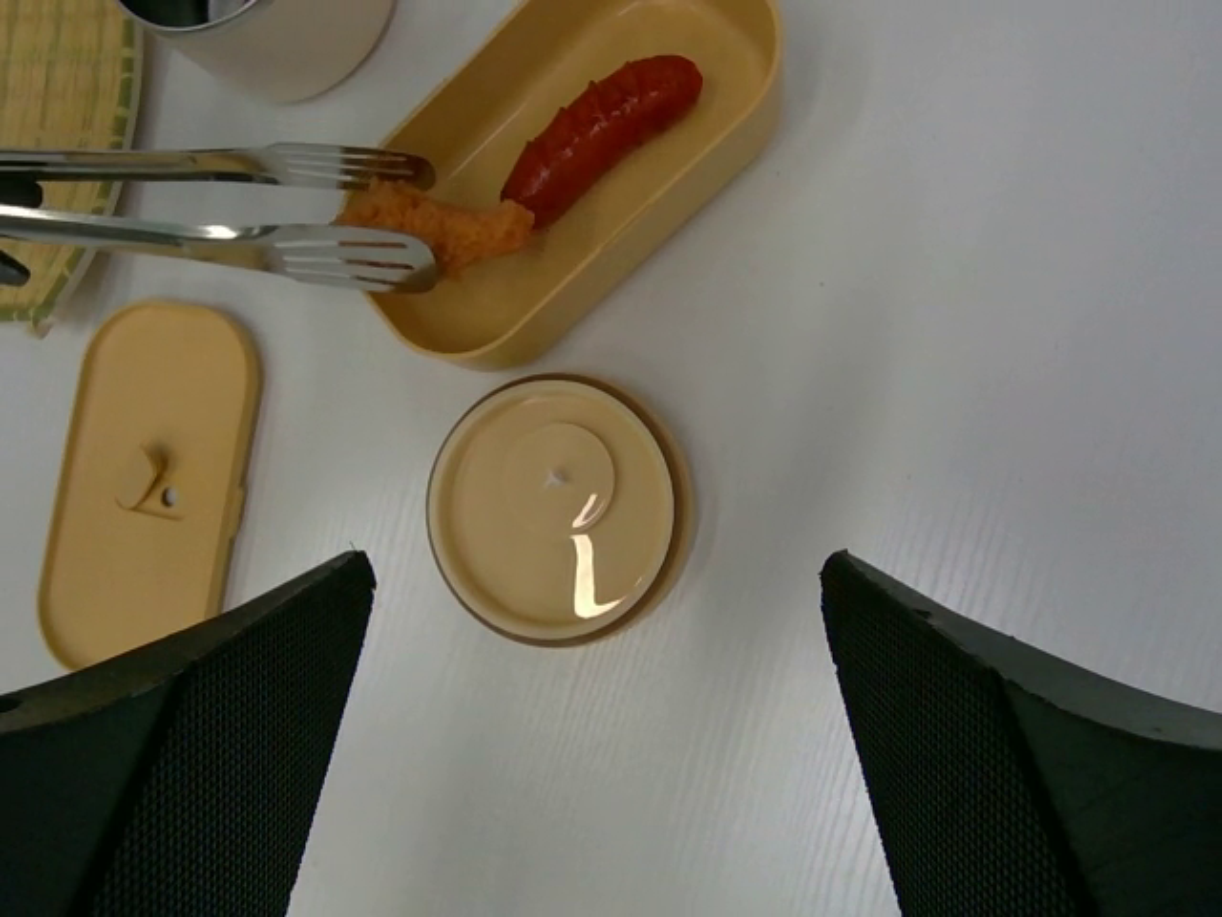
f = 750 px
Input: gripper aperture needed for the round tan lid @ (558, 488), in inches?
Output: Approximately 4.3 inches.
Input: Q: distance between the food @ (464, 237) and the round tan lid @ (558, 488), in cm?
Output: Just about 10.3 centimeters.
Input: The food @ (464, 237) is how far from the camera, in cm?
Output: The food @ (464, 237) sits about 28.2 centimeters away.
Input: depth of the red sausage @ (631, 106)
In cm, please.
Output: Estimated at 29.1 centimeters.
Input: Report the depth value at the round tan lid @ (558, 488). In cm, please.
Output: I'd estimate 30.4 centimeters.
